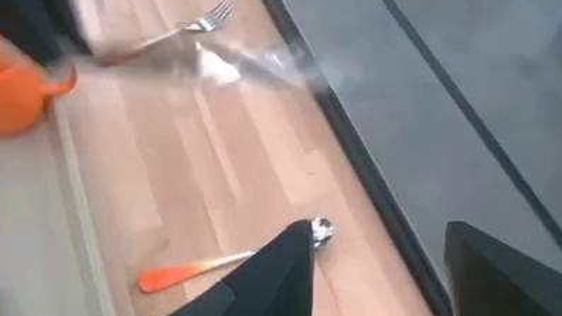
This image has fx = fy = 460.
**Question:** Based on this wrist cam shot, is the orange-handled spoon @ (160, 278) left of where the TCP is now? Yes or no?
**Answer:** Yes.

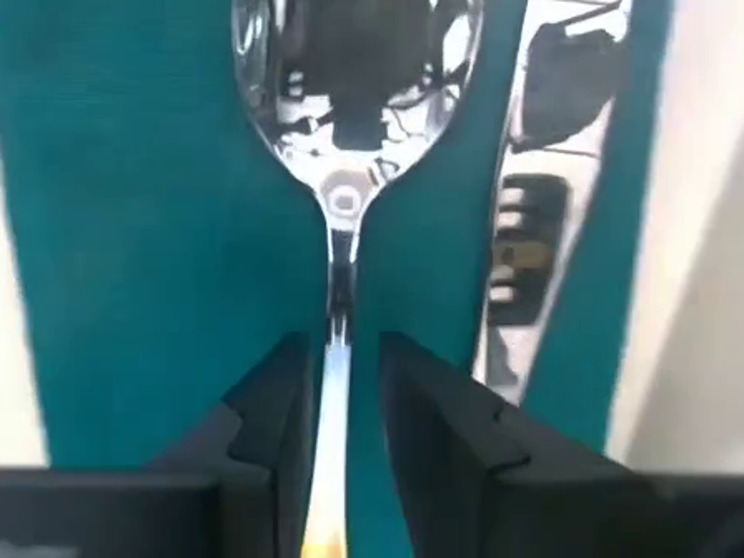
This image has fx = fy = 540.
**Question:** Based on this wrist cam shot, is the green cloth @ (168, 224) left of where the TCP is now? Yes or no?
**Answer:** Yes.

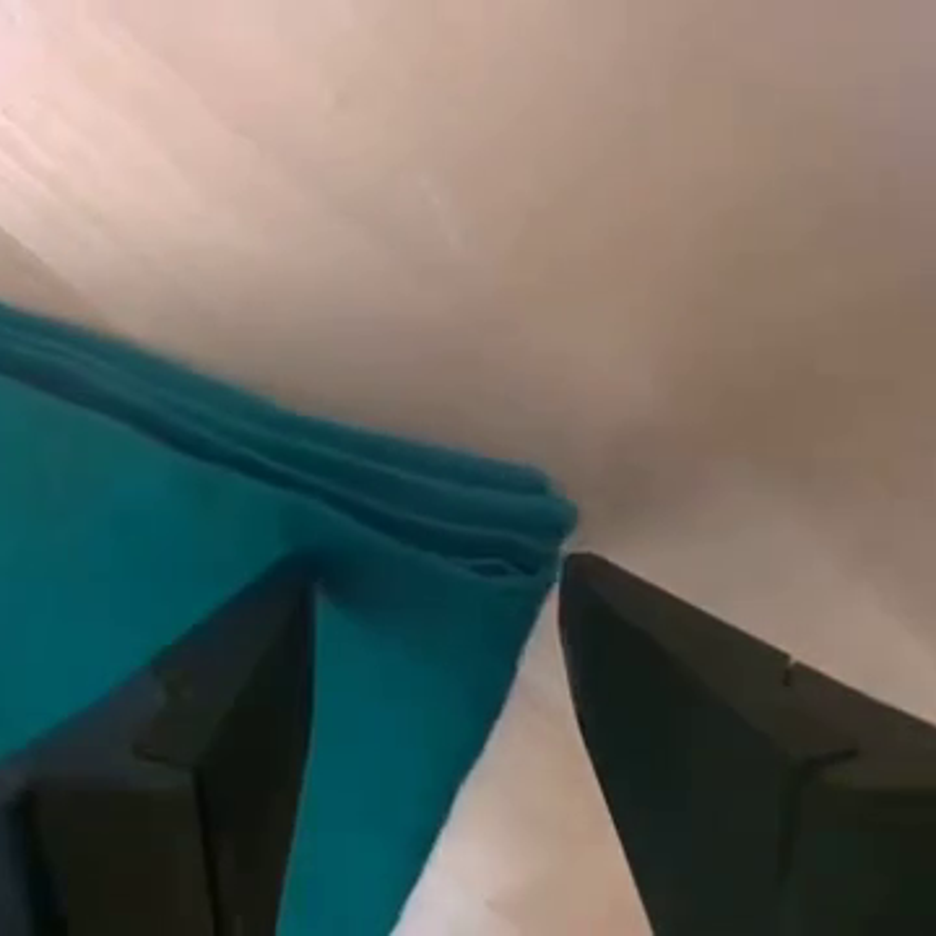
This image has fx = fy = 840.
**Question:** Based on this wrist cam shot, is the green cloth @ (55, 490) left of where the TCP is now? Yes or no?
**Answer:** Yes.

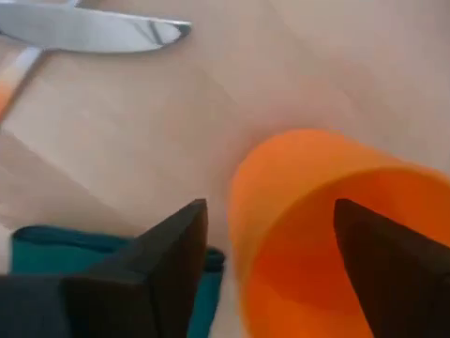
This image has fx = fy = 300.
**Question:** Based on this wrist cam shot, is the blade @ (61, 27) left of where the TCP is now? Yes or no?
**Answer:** Yes.

